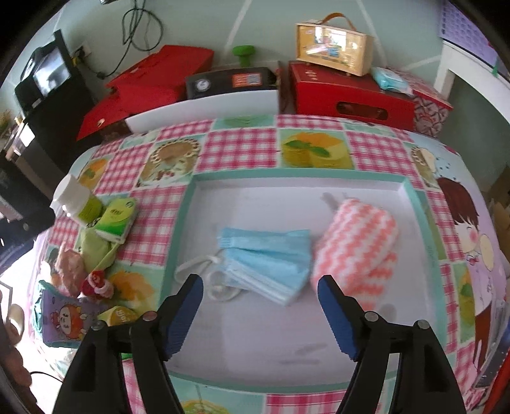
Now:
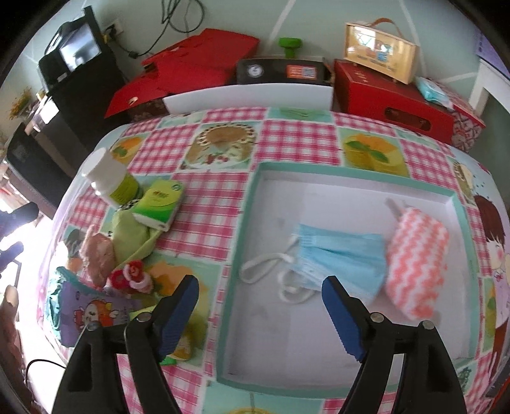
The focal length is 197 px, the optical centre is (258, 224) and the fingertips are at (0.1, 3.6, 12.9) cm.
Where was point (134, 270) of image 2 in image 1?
[95, 278]
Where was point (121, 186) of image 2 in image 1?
[86, 207]
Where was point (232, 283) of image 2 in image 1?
[168, 284]
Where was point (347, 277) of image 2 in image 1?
[271, 275]
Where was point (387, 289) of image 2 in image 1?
[312, 284]
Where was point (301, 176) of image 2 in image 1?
[236, 182]
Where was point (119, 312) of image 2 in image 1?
[87, 315]
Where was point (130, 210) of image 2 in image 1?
[94, 228]
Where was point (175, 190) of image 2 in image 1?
[128, 207]
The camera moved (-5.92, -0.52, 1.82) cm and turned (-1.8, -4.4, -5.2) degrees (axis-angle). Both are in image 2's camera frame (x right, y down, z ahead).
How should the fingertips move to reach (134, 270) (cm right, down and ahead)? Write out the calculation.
Same point in image 1: (95, 278)
Lens distortion: too large to triangulate
Depth ~ 16.3 cm
Right of the camera ~ -12.4 cm
Down from the camera ~ 4.6 cm
From the fingertips = (right, down, depth) - fingertips = (-12.4, 4.6, 16.3) - (0.1, 3.6, 12.9) = (-12.5, 1.0, 3.4) cm
Between the fingers? no
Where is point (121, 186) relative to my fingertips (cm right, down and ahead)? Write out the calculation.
Same point in image 1: (86, 207)
Lens distortion: too large to triangulate
Depth ~ 21.6 cm
Right of the camera ~ -18.6 cm
Down from the camera ~ -5.3 cm
From the fingertips = (right, down, depth) - fingertips = (-18.6, -5.3, 21.6) - (0.1, 3.6, 12.9) = (-18.7, -8.9, 8.7) cm
Between the fingers? no
